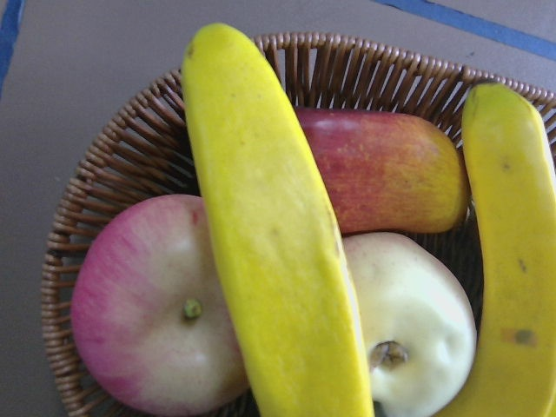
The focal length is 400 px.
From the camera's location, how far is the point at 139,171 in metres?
0.184

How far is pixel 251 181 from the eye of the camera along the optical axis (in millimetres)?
113

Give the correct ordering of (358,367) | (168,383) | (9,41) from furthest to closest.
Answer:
(9,41) > (168,383) > (358,367)

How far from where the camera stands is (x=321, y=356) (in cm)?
10.9

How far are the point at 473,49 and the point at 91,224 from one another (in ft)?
0.740

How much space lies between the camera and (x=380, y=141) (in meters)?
0.162

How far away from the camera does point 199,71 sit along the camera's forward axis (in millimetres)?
124

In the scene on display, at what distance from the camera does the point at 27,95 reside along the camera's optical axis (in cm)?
20.6

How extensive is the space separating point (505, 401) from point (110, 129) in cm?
18.7

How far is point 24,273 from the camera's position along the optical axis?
206 millimetres

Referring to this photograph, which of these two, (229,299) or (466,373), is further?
(466,373)

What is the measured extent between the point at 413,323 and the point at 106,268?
10.8cm

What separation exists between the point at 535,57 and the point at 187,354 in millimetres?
250

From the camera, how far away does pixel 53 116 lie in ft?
0.681

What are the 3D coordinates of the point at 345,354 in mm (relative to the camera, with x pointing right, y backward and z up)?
(18, -109, -40)

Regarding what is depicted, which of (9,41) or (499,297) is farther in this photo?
(9,41)

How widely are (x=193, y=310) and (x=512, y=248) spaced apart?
11.8 cm

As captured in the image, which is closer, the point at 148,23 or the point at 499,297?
the point at 499,297

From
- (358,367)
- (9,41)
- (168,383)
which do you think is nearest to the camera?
(358,367)

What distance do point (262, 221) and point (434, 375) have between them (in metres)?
0.089

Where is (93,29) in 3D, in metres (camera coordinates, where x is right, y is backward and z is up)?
(-0.097, -0.210, 0.093)

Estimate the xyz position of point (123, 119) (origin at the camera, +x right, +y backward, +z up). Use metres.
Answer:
(-0.065, -0.169, 0.037)

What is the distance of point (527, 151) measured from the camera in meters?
0.147
